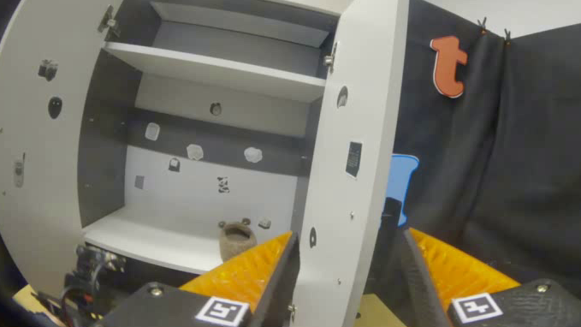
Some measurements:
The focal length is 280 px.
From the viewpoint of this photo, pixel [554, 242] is 61.9 cm away.
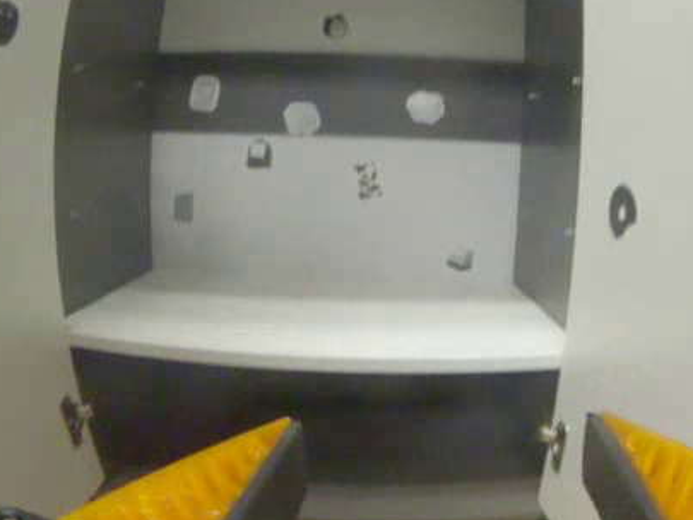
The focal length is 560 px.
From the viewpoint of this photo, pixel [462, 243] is 75.3 cm away.
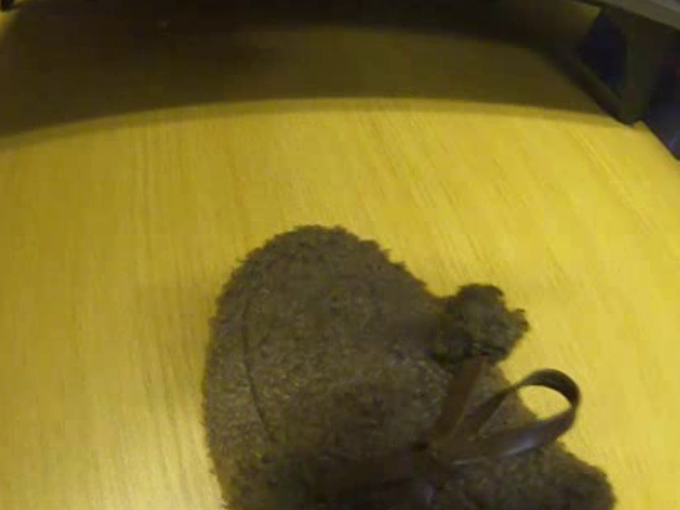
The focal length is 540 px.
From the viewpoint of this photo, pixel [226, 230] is 22.1 cm away.
